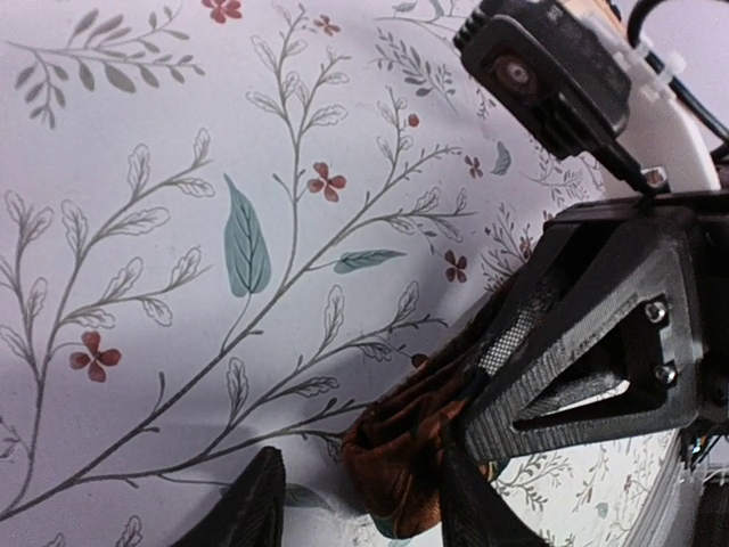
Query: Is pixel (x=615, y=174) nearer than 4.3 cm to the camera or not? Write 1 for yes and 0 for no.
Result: 0
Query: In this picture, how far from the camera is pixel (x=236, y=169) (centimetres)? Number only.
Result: 10.8
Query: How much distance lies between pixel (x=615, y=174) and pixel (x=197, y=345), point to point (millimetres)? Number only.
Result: 137
